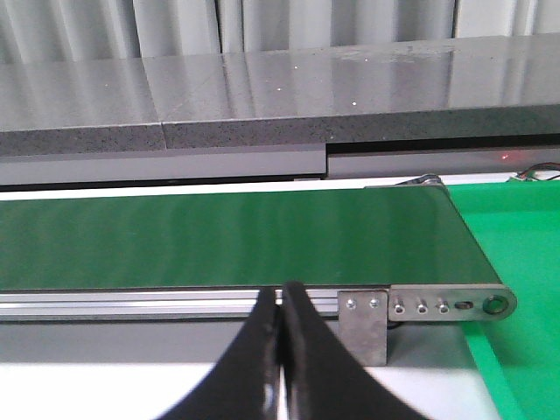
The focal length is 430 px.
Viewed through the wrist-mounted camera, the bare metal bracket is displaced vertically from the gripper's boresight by 12 centimeters down.
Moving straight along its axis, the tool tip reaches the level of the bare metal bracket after 16 centimeters.
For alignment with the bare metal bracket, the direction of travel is right.
